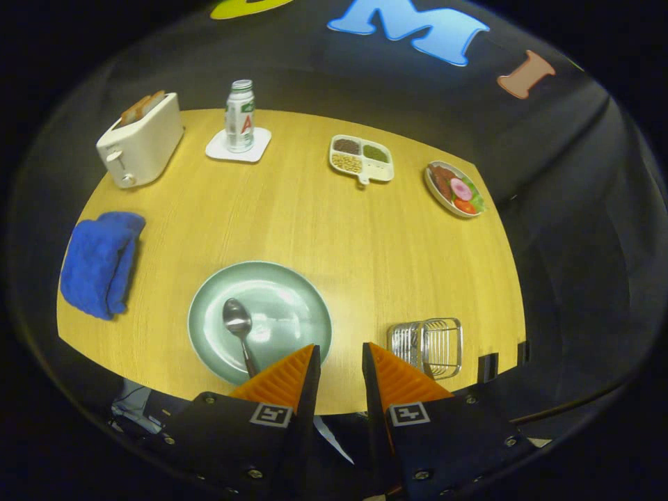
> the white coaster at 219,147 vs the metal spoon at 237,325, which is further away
the white coaster
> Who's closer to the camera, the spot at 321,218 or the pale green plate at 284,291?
the pale green plate at 284,291
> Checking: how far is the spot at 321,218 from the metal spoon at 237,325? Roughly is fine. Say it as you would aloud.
twenty-five centimetres
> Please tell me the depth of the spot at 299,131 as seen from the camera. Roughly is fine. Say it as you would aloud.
fifty centimetres
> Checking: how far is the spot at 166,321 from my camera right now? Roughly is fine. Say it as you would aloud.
twenty-five centimetres
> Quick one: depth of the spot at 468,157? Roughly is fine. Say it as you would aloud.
sixty-six centimetres
